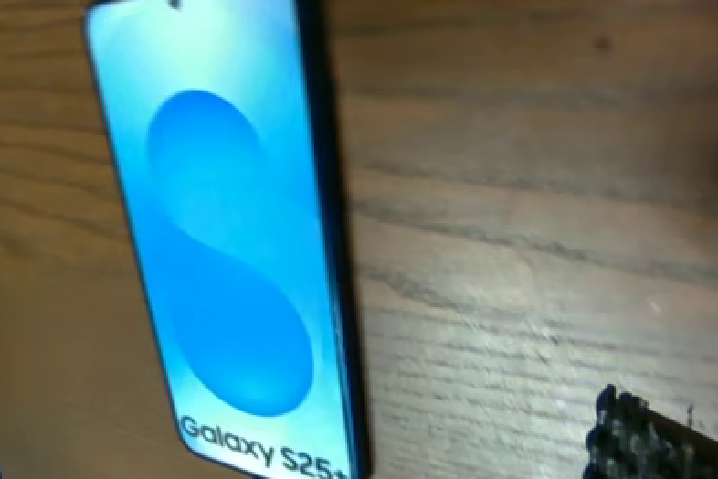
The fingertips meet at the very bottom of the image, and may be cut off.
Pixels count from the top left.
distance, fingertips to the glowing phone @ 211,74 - 10.2 cm.
